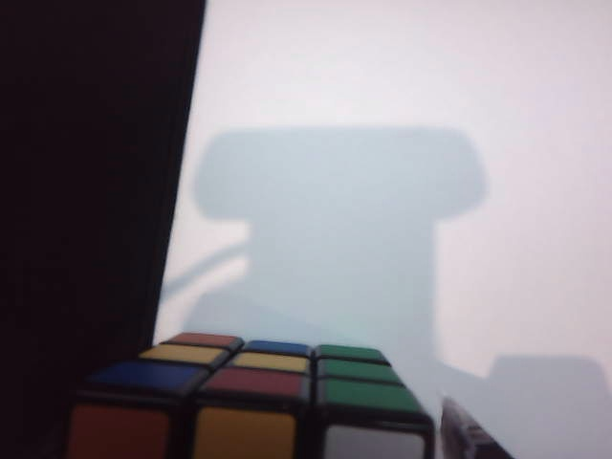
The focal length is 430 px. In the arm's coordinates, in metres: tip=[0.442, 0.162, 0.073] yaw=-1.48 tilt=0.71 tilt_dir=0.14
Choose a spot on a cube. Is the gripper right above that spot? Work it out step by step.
Cube: at (251, 410)
Going straight down, the gripper lands at: (270, 397)
Gap right in the image ≈ 0.000 m
Gap up in the image ≈ 0.003 m
Image right, in the arm's axes = (cos(yaw), sin(yaw)) = (cos(-1.48), sin(-1.48)) = (0.091, -0.996)
Image up, in the arm's axes = (-sin(yaw), cos(yaw)) = (0.996, 0.091)
Move = gap right * image right + gap up * image up = 0.000 * (0.091, -0.996) + 0.003 * (0.996, 0.091) = (0.003, 0.000) m
Target = tip + move = (0.442, 0.162) + (0.003, 0.000) = (0.445, 0.162) m
Length of the move = sqrt(0.003^2 + 0.000^2) = 0.003 m
Lined up (within 0.02 m)? 0.003 < 0.02, so yes
